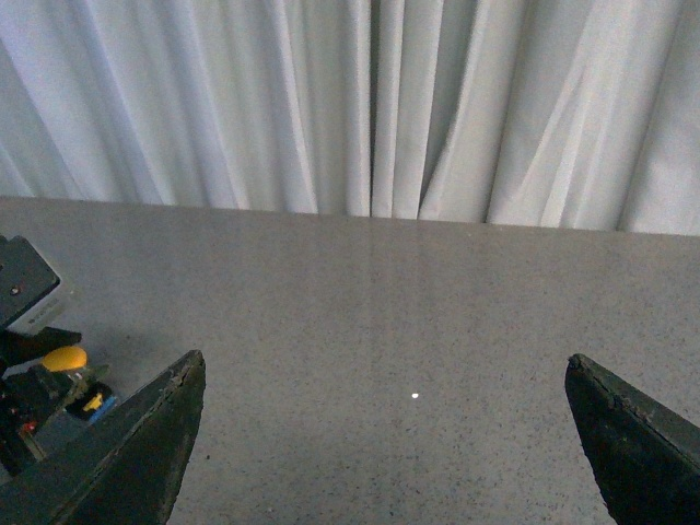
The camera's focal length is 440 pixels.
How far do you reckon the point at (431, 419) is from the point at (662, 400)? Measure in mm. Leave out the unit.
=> 198
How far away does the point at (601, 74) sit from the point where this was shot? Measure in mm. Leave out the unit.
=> 501
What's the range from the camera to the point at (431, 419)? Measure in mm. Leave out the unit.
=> 365
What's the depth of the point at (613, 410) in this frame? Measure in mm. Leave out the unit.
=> 82
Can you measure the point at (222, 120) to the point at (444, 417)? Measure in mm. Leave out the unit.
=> 523
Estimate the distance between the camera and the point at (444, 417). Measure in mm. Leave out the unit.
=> 366
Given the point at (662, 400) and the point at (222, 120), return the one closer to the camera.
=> point at (662, 400)
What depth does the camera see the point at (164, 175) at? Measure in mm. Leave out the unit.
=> 736
